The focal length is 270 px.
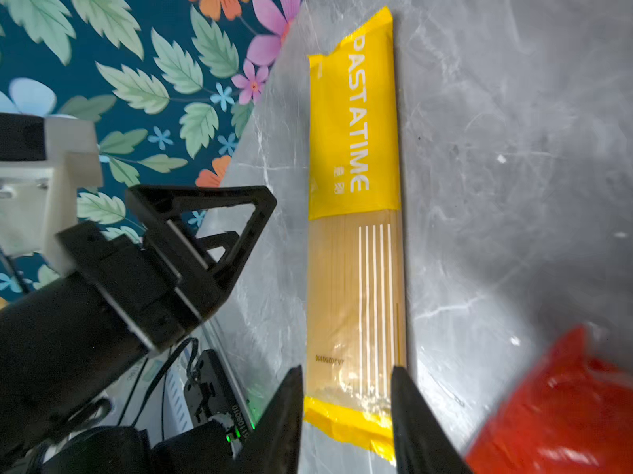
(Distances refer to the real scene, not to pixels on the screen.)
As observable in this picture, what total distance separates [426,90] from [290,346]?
241 mm

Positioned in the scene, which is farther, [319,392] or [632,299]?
[319,392]

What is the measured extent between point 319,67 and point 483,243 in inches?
7.83

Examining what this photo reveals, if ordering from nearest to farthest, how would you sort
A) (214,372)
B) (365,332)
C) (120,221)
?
(365,332) → (214,372) → (120,221)

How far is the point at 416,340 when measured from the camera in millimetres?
180

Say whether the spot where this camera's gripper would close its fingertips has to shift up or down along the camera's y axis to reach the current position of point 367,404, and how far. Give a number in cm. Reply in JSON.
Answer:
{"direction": "down", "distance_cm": 5.8}

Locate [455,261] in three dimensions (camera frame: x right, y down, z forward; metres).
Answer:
(0.094, 0.015, 0.169)

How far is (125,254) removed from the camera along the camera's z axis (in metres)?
0.132

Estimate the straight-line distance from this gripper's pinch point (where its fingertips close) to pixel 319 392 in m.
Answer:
0.122

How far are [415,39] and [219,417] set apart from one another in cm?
38.2

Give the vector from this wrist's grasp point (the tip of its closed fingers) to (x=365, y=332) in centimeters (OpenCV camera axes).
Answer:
(2.6, 1.5, 9.0)

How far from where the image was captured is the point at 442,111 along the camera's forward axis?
18.6cm

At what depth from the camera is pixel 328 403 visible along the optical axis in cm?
19.7

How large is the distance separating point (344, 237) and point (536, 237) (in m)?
0.122

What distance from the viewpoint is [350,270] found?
0.198 m

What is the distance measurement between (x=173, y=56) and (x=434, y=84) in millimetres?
333

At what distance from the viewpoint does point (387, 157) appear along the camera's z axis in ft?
0.637

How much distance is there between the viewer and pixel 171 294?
134 millimetres

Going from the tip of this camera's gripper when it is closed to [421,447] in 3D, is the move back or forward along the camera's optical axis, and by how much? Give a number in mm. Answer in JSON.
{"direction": "back", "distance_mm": 38}

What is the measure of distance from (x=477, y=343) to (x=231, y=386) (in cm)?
25.9

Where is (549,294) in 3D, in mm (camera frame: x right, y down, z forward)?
(129, 30, 134)

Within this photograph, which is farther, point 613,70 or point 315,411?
point 315,411

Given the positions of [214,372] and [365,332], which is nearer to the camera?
[365,332]

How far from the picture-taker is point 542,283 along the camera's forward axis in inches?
5.38

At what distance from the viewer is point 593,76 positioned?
5.11 inches

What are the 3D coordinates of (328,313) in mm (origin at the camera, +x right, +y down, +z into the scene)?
(12, 55, 205)

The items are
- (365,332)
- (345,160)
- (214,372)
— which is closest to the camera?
(365,332)
